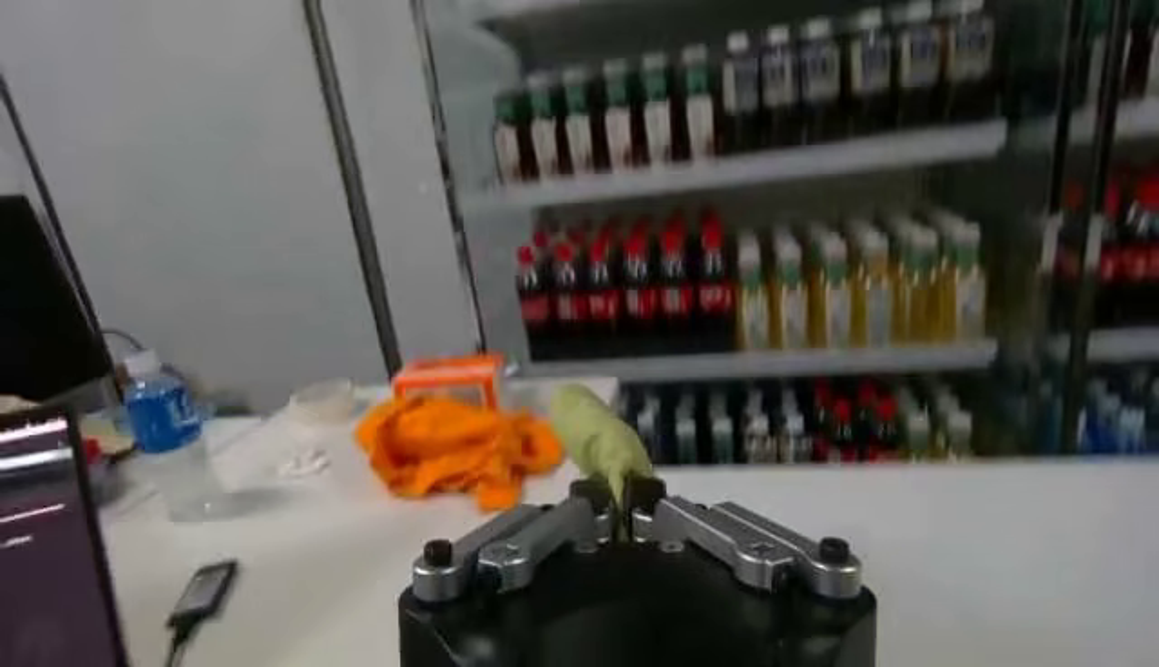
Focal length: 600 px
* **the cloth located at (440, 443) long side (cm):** 25.0
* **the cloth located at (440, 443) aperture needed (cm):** 10.9
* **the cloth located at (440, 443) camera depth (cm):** 72.9
